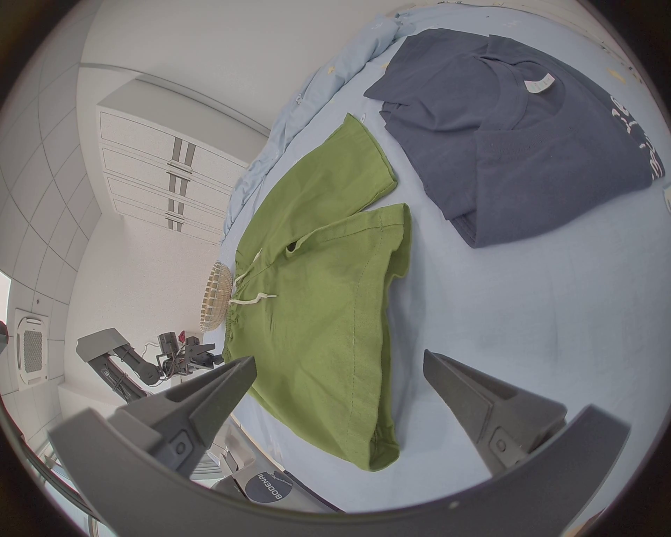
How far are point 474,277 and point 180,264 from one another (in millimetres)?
3018

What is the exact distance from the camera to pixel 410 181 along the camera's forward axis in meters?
0.168

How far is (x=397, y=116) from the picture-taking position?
0.635 ft

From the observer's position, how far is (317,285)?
0.707 ft

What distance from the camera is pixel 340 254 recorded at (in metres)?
0.196

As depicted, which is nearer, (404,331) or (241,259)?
(404,331)

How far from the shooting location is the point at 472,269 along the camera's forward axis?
110 millimetres

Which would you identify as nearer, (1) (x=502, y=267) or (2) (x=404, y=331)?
(1) (x=502, y=267)

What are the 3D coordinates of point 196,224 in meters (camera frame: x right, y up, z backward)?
(-1.653, 0.536, -1.819)

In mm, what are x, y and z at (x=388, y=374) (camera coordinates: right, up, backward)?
(42, -82, -127)

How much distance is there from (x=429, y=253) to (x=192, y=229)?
2620 mm

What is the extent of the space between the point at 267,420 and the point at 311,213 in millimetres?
348

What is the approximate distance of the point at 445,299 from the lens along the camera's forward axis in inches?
4.73

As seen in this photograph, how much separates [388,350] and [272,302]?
0.223 meters

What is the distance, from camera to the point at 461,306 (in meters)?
0.110

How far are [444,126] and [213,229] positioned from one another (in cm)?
243.8

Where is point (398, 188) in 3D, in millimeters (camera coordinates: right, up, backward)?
(69, 86, -178)

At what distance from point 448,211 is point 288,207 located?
237 mm

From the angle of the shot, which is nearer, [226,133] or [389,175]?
[389,175]

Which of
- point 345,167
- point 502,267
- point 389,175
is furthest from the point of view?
point 345,167

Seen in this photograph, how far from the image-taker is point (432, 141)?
0.495ft

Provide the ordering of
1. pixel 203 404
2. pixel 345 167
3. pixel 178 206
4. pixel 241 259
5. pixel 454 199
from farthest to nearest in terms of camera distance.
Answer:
pixel 178 206, pixel 241 259, pixel 345 167, pixel 454 199, pixel 203 404

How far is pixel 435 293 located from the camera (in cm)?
12.7
